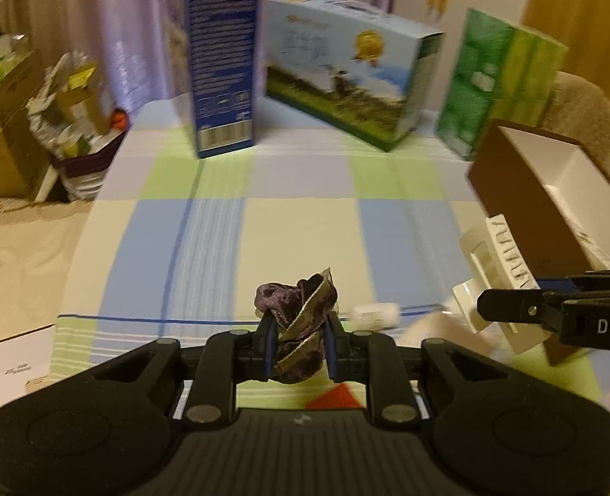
camera-nearest of the surface at <571, 332> and the surface at <177, 280> ... the surface at <571, 332>
camera proximity the surface at <241, 314> vs the surface at <522, 131> ... the surface at <241, 314>
how much farther the surface at <146, 3> is than the surface at <146, 253> ... 62.1 cm
the surface at <146, 253> ↔ the surface at <522, 131> distance ... 57.7 cm
depth of the surface at <345, 302> ... 34.6 cm
the surface at <241, 314> to the surface at <177, 280> dist ... 8.2 cm
